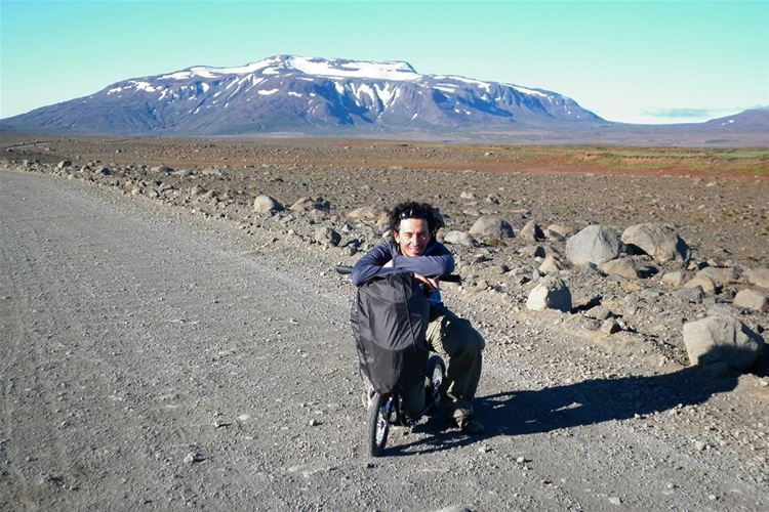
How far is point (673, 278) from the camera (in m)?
11.250
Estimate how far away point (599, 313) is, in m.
8.023
